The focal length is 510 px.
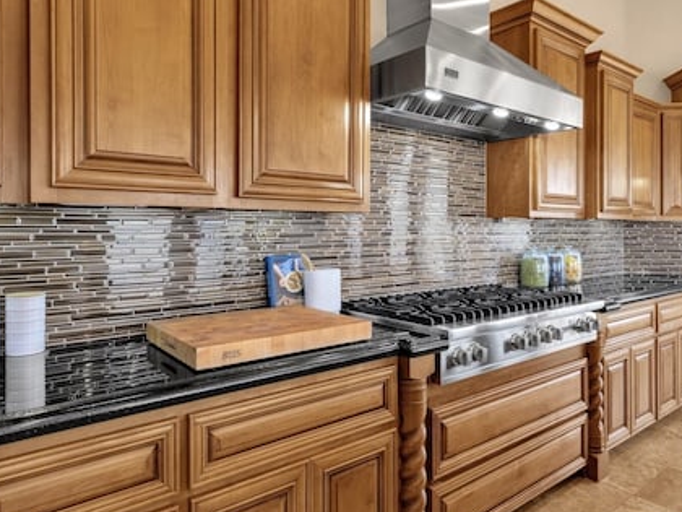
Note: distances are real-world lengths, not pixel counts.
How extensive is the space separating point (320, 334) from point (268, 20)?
3.46 feet

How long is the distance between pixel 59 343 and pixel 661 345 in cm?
335

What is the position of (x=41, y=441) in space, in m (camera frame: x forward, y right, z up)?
(1.06, -0.61, -0.38)

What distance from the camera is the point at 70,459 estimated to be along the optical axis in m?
1.10

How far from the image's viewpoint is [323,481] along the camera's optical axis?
5.03 feet

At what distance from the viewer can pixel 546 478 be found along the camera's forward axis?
235 centimetres

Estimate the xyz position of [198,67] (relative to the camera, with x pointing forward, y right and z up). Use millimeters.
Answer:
(1514, -432, 575)

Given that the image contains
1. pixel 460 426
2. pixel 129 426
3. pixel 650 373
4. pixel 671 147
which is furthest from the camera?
pixel 671 147

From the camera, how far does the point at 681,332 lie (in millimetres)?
3463

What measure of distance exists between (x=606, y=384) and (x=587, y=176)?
1326 millimetres

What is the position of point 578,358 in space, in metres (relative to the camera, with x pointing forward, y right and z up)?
(2.51, 1.17, -0.50)

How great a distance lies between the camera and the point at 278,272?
2.07 metres

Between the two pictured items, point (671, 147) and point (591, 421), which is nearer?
point (591, 421)

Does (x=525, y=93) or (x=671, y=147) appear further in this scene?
(x=671, y=147)

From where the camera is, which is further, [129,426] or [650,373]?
[650,373]

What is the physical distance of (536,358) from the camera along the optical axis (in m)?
2.24

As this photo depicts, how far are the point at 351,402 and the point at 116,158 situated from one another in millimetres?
988

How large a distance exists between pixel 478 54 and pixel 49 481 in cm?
208

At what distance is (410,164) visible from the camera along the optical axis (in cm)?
262

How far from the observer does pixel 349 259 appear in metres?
2.40

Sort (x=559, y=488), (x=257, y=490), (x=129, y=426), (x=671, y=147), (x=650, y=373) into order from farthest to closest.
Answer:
(x=671, y=147)
(x=650, y=373)
(x=559, y=488)
(x=257, y=490)
(x=129, y=426)

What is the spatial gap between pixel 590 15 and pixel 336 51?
10.1ft

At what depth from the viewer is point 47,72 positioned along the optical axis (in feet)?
4.18
